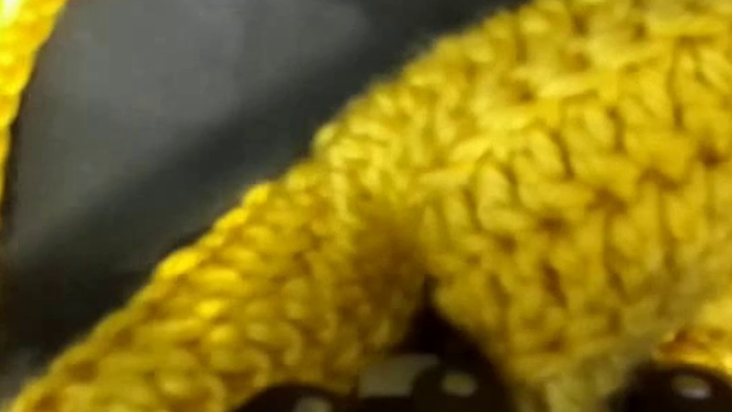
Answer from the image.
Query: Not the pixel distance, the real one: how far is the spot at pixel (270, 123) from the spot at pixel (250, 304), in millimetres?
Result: 30 mm
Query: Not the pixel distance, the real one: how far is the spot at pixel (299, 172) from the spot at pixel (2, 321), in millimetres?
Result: 47 mm
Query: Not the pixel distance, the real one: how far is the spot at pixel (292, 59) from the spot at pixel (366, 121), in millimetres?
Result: 17 mm
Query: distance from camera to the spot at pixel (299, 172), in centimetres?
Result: 15 cm
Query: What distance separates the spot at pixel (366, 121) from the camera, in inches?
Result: 6 in
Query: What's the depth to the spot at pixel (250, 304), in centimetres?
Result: 14 cm
